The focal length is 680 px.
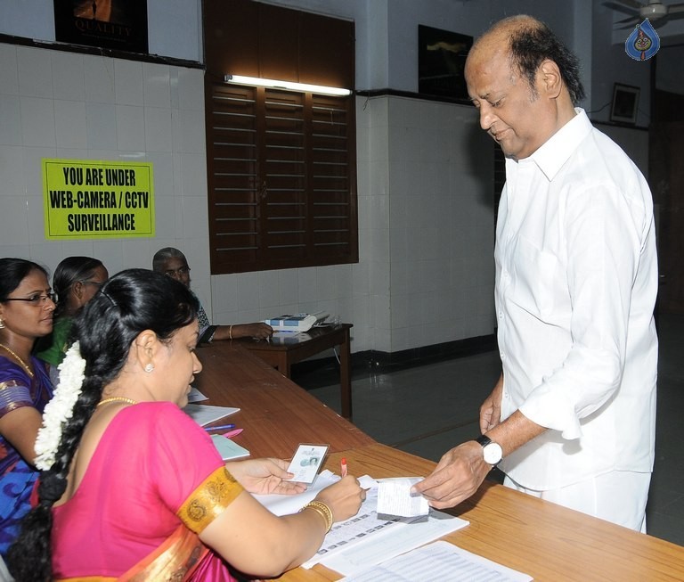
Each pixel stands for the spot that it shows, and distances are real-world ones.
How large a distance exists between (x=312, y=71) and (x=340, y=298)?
2068mm

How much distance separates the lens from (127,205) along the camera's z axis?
489 cm

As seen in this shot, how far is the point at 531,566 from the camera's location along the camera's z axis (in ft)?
4.20

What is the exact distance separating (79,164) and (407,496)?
158 inches

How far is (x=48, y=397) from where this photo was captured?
2.36 meters

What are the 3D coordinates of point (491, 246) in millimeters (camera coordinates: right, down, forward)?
(1634, -488, 7395)

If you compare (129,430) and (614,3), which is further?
(614,3)

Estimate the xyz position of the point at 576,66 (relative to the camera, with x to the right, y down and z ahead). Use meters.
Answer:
(0.54, -0.52, 1.55)

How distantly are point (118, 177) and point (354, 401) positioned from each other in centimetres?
246

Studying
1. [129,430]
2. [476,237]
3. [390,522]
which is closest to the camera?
[129,430]

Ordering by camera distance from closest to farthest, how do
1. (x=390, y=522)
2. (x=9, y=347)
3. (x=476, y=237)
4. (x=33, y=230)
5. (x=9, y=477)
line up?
(x=390, y=522) → (x=9, y=477) → (x=9, y=347) → (x=33, y=230) → (x=476, y=237)

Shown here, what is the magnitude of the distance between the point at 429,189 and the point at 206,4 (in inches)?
109

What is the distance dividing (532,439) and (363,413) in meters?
3.57

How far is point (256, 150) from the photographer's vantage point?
5.64m

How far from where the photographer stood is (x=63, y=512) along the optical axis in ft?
4.01

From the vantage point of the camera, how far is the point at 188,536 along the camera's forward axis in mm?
1280

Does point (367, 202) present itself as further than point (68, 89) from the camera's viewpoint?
Yes

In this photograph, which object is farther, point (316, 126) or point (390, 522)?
point (316, 126)

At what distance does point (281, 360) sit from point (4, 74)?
256 centimetres

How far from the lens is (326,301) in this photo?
6273mm

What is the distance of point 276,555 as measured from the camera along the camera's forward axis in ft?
4.00

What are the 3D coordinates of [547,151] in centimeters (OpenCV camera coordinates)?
(48, -32, 157)

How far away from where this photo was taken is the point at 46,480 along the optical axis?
4.02 ft
